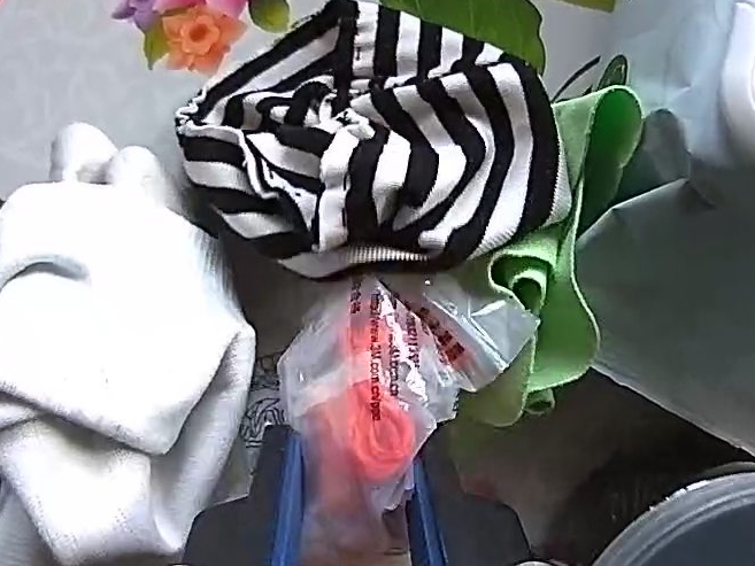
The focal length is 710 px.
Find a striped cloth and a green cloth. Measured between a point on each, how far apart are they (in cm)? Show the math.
Striped cloth: pixel (382, 138), depth ≈ 13.9 cm
Green cloth: pixel (599, 126), depth ≈ 12.7 cm
Difference across the image ≈ 4.1 cm
Depth difference = 13.9 - 12.7 = 1.2 cm
Distance = √(difference across the image² + depth difference²) = √(4.1² + 1.2²) = 4.3 cm
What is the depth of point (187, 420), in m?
0.13
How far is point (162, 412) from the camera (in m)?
0.12
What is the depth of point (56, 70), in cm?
19.5
